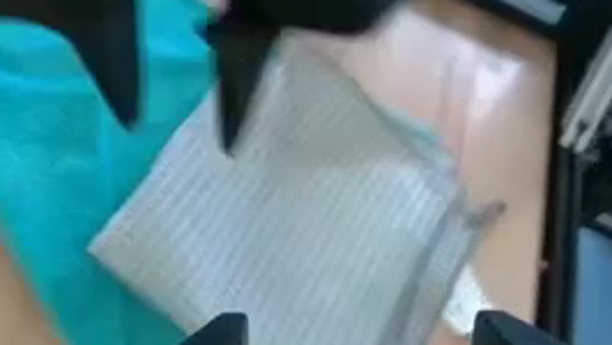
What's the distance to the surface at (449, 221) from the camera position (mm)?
500 millimetres.
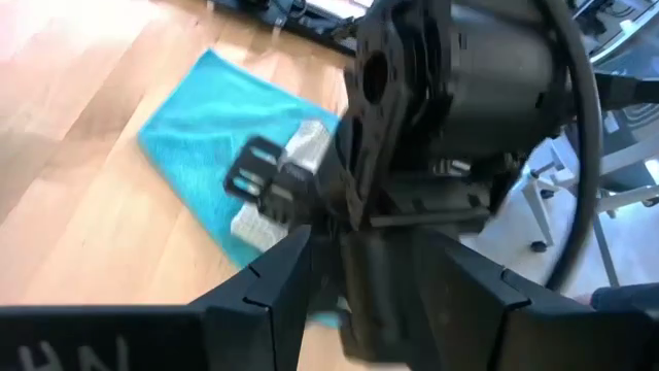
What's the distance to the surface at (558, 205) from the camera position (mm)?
1819 millimetres.
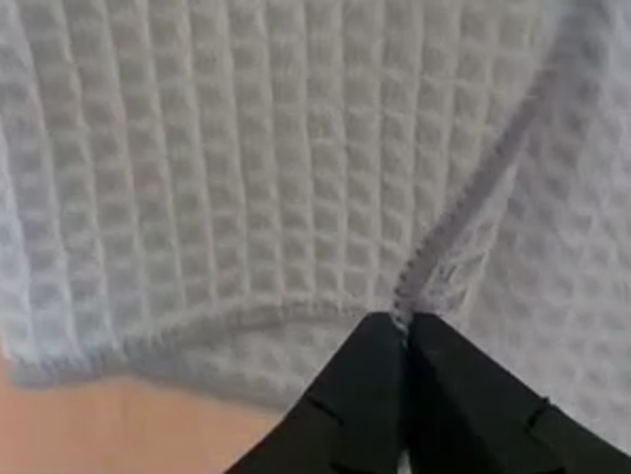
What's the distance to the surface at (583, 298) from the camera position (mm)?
150 millimetres.
